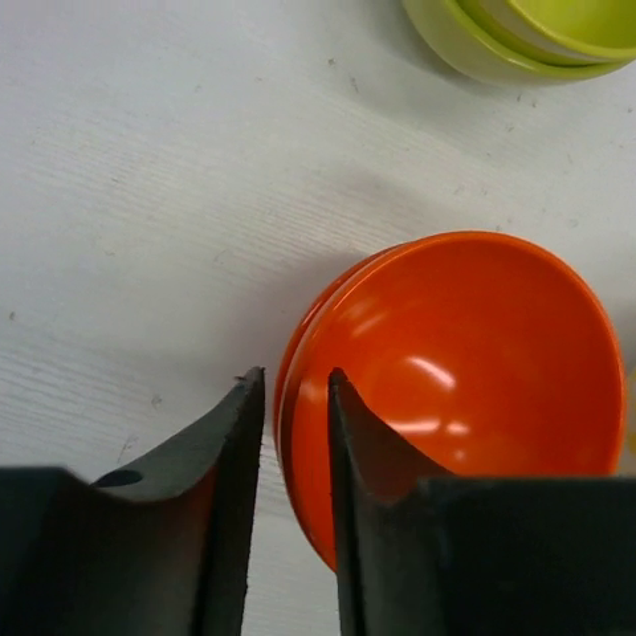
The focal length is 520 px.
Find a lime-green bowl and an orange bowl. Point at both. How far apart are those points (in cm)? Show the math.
Lime-green bowl: at (441, 23), depth ≈ 17.1 cm
Orange bowl: at (468, 337), depth ≈ 18.6 cm
Gap across the image ≈ 10.6 cm
Depth gap = 18.6 - 17.1 = 1.5 cm
Total distance = sqrt(gap across the image^2 + depth gap^2) = sqrt(10.6^2 + 1.5^2) = 10.7 cm
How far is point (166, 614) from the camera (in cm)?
6.6
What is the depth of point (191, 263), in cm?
20.2
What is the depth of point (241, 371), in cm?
20.9
